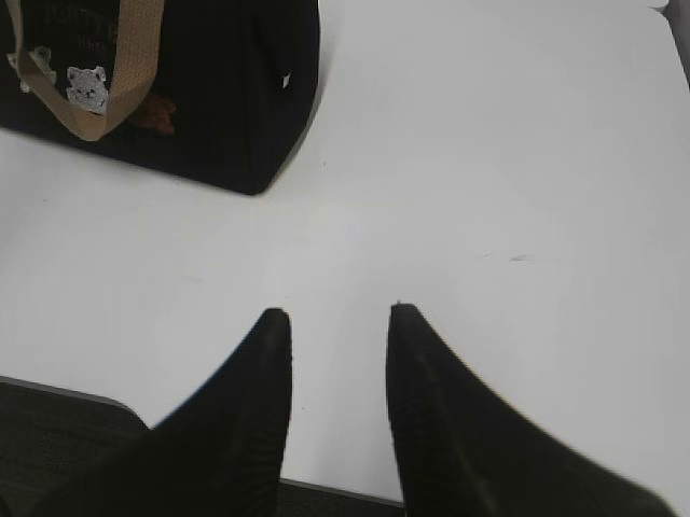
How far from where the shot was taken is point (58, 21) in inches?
14.01

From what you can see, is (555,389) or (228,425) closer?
(228,425)

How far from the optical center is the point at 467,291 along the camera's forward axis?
1.196 feet

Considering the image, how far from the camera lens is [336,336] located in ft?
1.118

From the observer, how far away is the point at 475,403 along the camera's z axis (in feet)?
0.265

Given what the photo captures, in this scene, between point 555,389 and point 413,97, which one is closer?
point 555,389

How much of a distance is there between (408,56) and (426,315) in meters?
0.256

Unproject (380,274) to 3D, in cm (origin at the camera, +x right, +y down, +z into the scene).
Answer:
(2.3, 2.5, 36.7)

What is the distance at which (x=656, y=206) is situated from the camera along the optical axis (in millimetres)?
414

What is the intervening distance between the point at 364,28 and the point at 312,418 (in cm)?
36.1

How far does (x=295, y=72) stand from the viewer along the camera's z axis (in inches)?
15.48

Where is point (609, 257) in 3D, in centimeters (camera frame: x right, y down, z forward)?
(19.0, 1.4, 38.6)

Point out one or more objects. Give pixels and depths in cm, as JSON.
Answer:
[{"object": "bag", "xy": [206, 87], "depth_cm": 34.4}]

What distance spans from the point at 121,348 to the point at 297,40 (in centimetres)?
23.8

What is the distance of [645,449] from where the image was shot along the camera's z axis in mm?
317

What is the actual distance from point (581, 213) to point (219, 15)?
0.960 ft

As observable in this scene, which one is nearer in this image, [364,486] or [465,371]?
[465,371]

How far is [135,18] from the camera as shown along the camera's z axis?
31.2cm
